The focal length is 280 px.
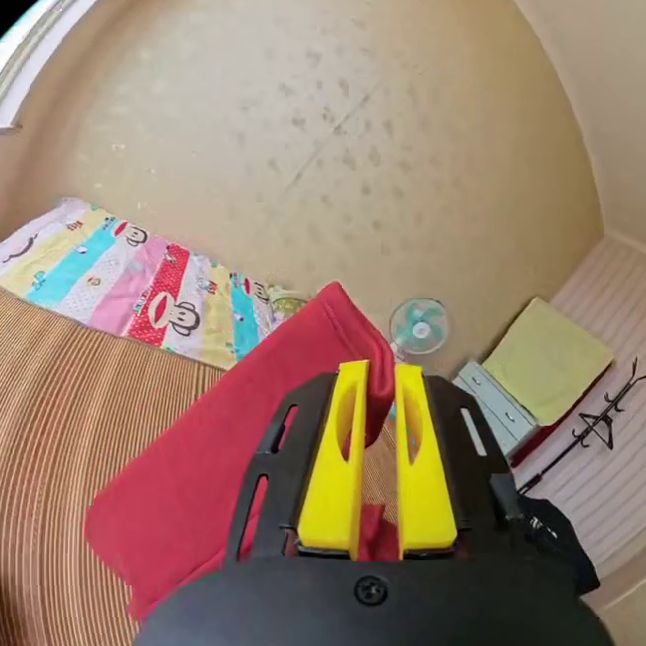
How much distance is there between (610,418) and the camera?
1.587 meters

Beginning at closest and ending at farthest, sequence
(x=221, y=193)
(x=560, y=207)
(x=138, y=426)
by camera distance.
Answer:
(x=138, y=426) < (x=221, y=193) < (x=560, y=207)

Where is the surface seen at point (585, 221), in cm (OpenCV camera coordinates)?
(268.7, -125.5, 207.7)

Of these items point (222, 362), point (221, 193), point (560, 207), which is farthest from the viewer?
point (560, 207)

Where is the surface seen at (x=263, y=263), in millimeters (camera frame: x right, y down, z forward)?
(-362, -359, 1710)

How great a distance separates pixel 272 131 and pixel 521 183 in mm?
1871

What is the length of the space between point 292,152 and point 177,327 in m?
1.116

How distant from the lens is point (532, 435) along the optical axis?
2.018 metres

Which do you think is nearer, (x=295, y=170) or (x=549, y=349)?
(x=295, y=170)

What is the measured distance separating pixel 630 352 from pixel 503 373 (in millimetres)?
1416

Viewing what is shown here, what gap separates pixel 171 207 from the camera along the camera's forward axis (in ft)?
4.622

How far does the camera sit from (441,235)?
1.894 meters

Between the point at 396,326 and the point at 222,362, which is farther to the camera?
the point at 396,326

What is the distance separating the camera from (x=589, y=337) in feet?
6.040

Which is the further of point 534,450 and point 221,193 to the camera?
point 534,450

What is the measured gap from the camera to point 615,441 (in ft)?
4.938

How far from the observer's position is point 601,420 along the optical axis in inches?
65.27

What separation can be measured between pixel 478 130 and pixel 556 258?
1.690 metres

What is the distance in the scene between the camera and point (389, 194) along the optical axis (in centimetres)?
168.0

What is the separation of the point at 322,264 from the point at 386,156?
78.3 centimetres

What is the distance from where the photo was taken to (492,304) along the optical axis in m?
2.361

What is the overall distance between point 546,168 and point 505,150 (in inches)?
20.95

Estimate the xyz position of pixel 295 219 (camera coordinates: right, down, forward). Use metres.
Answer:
(-0.175, -0.605, 1.639)
